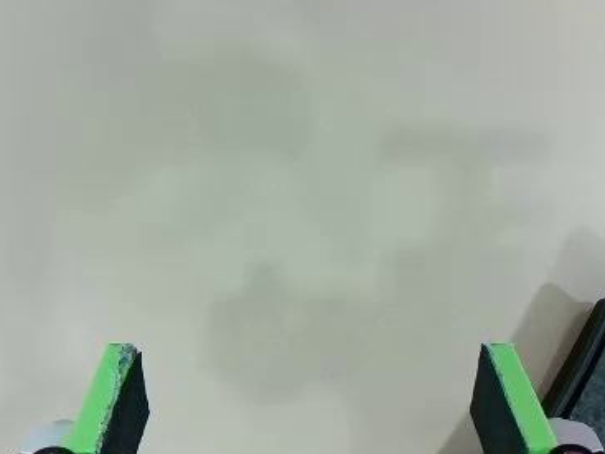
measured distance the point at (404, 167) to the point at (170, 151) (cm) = 10
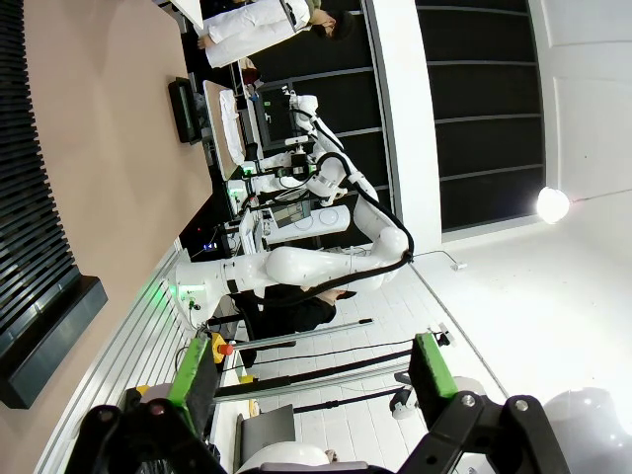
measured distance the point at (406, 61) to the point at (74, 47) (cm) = 456
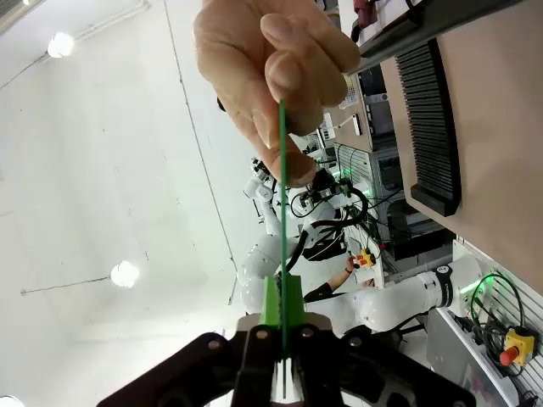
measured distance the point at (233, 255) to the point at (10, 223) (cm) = 435
